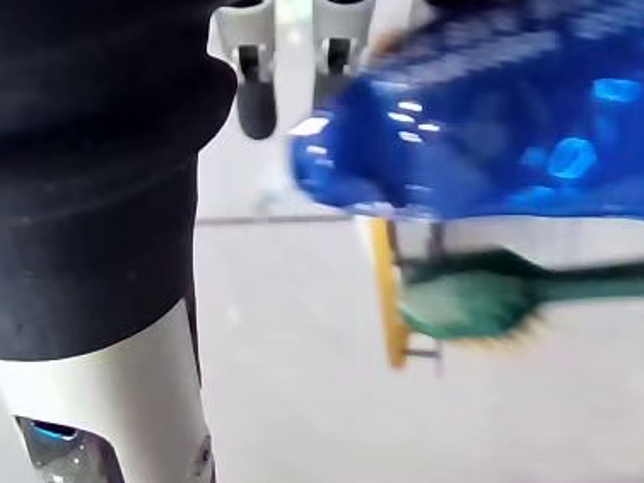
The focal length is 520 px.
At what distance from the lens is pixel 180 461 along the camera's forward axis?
0.086 metres

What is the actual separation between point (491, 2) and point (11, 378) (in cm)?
10.0

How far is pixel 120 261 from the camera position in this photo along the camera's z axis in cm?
6.4

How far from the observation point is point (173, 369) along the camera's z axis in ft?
0.257

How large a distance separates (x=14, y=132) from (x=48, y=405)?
40 millimetres

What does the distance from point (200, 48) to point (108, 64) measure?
0.036 feet

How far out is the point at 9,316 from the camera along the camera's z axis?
2.48 inches

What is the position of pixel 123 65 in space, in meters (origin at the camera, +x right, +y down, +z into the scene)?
(-0.019, -0.017, 0.050)

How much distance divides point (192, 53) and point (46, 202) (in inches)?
0.86

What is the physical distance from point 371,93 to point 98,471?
3.39 inches

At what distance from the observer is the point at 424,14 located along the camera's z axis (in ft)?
0.346

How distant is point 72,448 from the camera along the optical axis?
0.076m

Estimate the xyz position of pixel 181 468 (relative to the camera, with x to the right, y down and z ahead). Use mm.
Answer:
(-23, 37, 88)

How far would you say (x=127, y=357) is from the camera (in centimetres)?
7.2

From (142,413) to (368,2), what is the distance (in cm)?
9.4

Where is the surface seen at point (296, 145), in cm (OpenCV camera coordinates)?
(-0.6, -2.3, 12.1)

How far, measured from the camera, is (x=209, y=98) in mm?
62

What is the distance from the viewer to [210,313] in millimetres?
755
